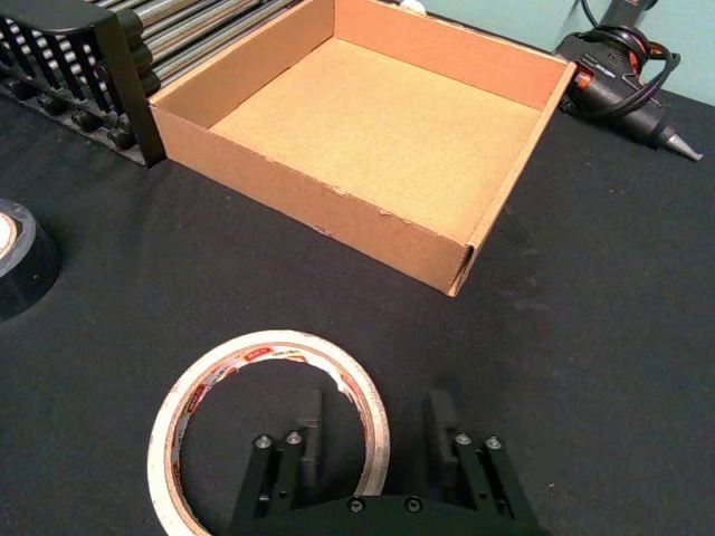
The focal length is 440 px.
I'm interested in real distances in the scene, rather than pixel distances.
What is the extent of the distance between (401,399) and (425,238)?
7.3 cm

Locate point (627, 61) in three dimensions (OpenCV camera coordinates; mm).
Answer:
(185, -148, 302)

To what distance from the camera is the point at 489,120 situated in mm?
316

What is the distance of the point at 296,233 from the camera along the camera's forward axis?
244 mm

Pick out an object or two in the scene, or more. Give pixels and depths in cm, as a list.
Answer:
- dark roll (17, 262): 19.3 cm

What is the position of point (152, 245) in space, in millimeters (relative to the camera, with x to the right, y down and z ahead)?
(-111, -16, 233)

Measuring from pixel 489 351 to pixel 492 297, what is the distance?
0.102 feet

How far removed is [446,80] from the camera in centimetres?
34.3

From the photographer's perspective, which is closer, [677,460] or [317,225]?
[677,460]

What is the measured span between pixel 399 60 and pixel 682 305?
26.8 cm

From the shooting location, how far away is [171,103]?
0.254 metres

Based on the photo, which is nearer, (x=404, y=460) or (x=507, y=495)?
(x=507, y=495)

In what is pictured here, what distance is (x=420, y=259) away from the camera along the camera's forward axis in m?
0.215

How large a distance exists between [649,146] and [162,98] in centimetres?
32.4

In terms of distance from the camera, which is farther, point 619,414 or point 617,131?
point 617,131

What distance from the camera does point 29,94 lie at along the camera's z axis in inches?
11.57

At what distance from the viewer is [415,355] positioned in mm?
204

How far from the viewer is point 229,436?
7.06 inches
